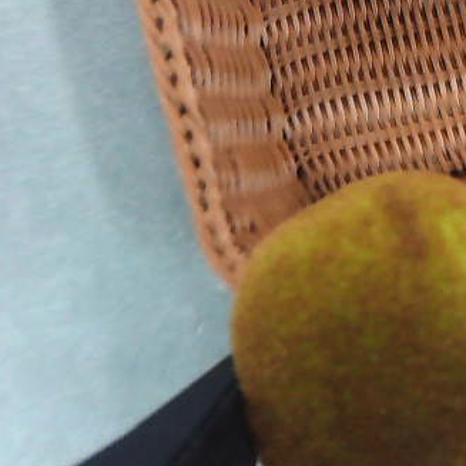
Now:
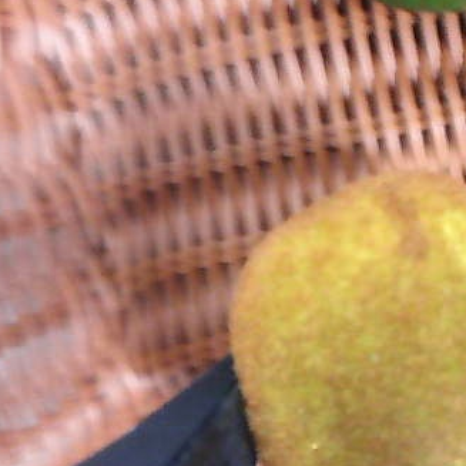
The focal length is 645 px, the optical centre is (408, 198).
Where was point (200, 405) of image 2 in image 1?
on the gripper
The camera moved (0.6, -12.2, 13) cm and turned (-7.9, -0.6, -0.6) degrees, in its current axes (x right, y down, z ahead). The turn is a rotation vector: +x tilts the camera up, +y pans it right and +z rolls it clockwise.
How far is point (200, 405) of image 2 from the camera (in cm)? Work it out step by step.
Match in image 1: it moves with the camera, so can't triangulate
Depth: about 9.5 cm
